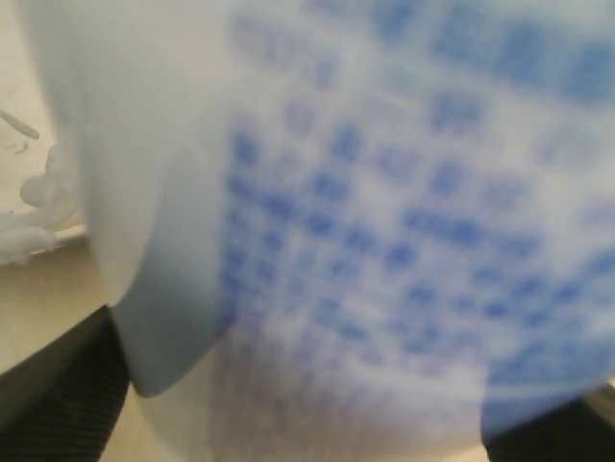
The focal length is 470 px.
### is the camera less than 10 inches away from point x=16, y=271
yes

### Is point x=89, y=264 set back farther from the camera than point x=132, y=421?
yes

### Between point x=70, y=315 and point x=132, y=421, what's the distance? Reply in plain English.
roughly 1.4 inches

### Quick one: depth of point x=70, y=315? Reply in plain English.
Maybe 5.3 inches.

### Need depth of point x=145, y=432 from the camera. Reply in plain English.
Approximately 4.9 inches.

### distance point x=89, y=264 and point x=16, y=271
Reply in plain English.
~0.7 inches

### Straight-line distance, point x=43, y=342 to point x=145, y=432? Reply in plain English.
roughly 1.4 inches

